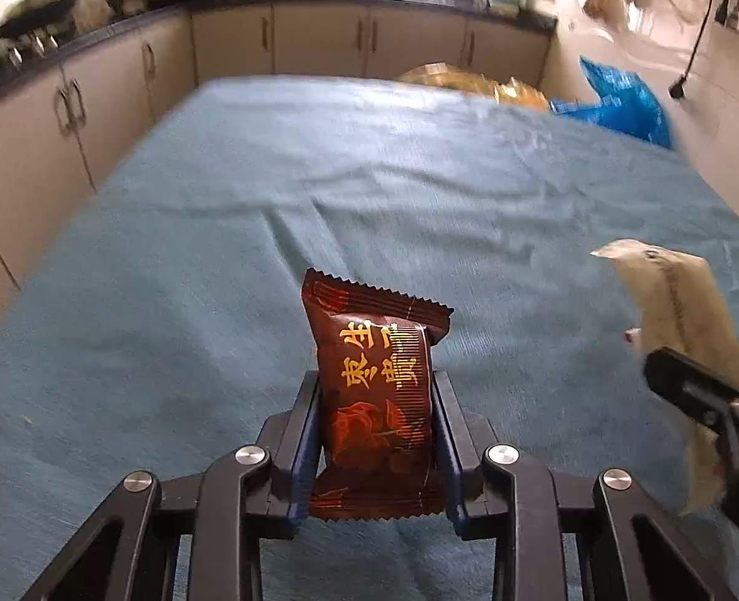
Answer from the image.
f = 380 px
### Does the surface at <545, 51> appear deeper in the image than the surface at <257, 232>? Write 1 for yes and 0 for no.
1

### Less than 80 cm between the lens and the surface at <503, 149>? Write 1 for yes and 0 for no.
1

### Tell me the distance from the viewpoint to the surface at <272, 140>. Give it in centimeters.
28.5 cm

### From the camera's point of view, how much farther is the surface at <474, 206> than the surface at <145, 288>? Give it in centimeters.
7.3 cm

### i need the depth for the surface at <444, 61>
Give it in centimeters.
122.6 cm

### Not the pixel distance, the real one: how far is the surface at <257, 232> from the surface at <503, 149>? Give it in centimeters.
23.8 cm

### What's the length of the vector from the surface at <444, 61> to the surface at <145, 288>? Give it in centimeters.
144.5 cm

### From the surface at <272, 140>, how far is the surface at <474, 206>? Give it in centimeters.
16.9 cm

